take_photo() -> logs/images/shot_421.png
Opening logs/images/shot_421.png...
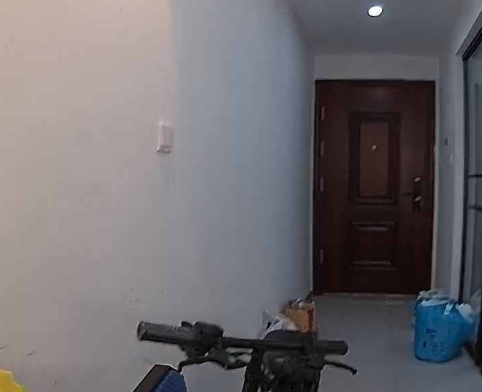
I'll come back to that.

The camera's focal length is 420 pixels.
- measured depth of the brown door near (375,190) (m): 3.92
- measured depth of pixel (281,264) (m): 2.91
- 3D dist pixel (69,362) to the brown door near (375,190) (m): 3.54
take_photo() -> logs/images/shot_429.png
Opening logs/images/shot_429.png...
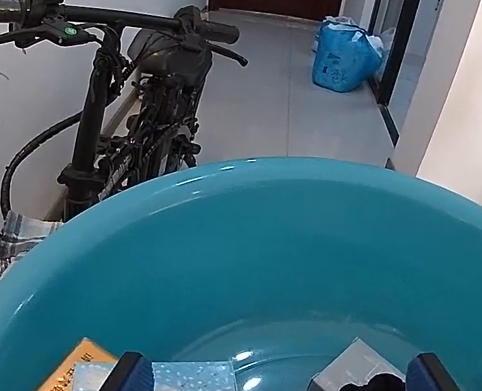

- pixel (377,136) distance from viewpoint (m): 2.03
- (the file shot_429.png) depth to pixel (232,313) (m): 0.24
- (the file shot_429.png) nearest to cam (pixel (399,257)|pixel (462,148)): pixel (399,257)
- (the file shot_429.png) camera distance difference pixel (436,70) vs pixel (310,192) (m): 1.09
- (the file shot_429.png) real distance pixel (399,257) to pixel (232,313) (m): 0.11
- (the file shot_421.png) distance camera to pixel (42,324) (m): 0.79
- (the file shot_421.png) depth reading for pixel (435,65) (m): 3.69
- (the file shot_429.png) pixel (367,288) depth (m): 0.25
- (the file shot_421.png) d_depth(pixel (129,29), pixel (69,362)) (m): 0.23
